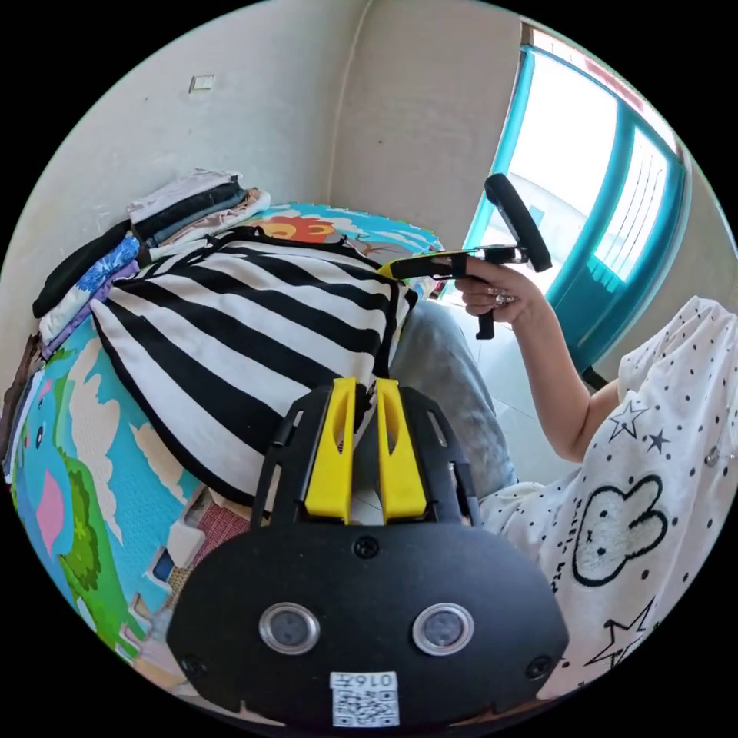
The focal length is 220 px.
Distance between point <199, 439> and point <307, 508> please
[inches] -> ~6.4 inches.
Is point <496, 357> out past 30 inches from the camera? True or false? -> True.
quick q: point <199, 439> farther from cam than point <376, 281>? True or false? -> False.
